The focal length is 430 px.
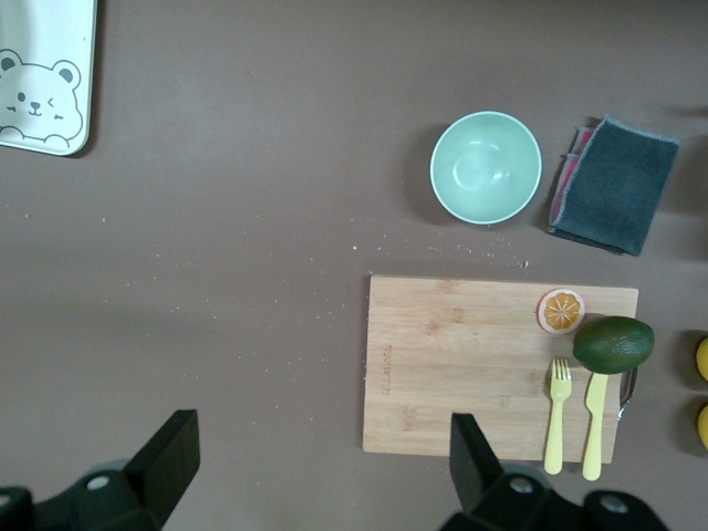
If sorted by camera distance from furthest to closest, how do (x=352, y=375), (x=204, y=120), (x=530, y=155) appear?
(x=352, y=375), (x=204, y=120), (x=530, y=155)

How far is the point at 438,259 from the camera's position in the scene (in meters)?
0.54

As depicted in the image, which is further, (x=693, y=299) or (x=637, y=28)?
(x=693, y=299)

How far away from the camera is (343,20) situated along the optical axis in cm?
49.4

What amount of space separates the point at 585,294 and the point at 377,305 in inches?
10.06

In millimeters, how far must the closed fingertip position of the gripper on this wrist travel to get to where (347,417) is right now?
435

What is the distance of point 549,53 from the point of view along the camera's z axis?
0.49m

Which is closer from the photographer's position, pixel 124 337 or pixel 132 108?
pixel 132 108

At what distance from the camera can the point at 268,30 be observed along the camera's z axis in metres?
0.50

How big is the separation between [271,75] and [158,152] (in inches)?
6.61

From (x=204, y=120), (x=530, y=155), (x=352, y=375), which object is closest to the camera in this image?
(x=530, y=155)

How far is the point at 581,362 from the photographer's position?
50.5 centimetres

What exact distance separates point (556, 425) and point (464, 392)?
12.7cm

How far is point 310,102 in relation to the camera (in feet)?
1.67

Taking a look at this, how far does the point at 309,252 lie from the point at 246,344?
149 millimetres

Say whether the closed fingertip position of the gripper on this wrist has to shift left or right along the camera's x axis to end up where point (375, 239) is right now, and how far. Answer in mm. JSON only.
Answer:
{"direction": "right", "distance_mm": 34}

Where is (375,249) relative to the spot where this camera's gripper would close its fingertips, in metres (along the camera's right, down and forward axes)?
(0.034, -0.082, 0.372)

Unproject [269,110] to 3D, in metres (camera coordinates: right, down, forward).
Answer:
(-0.105, -0.189, 0.513)

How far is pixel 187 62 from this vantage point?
50.7cm

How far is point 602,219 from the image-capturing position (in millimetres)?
501

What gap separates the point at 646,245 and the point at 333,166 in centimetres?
39.8

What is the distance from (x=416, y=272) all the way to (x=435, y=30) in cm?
28.5

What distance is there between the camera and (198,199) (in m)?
0.53

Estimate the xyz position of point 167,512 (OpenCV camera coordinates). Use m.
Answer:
(-0.056, 0.073, 0.126)

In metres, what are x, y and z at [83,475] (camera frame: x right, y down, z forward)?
(-0.389, 0.296, 0.604)

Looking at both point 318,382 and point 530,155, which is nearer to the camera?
point 530,155

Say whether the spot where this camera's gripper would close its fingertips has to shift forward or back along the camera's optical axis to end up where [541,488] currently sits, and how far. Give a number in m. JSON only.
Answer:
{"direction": "back", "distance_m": 0.060}
